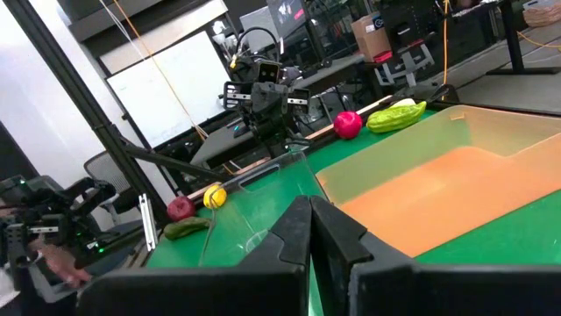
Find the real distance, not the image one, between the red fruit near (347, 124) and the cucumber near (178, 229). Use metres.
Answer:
My estimate is 0.466 metres.
